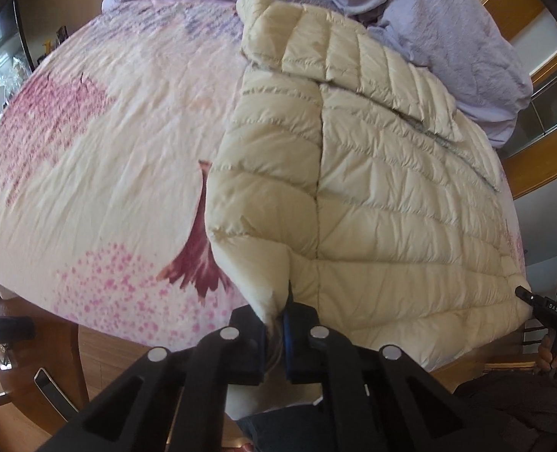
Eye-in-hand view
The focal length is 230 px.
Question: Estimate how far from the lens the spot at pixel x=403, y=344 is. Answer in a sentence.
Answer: From the viewpoint of this photo, the spot at pixel x=403, y=344 is 138 mm away.

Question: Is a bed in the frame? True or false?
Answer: True

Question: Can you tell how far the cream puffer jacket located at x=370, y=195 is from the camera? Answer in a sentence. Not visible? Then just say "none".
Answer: The z-distance from the camera to the cream puffer jacket located at x=370, y=195 is 173 mm.

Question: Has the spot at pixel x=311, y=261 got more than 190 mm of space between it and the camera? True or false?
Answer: False

